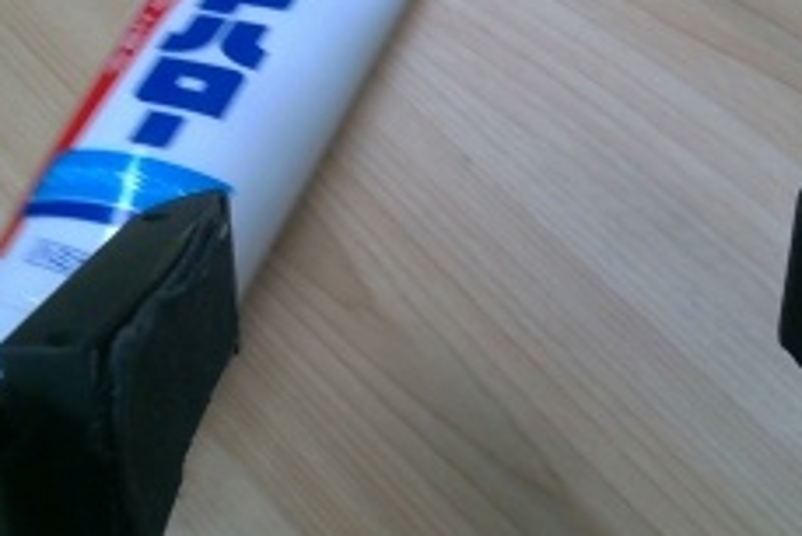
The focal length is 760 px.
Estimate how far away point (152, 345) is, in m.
0.069
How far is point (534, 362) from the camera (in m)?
0.154
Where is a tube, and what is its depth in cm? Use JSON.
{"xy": [215, 71], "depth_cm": 14.6}
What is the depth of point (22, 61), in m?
0.177
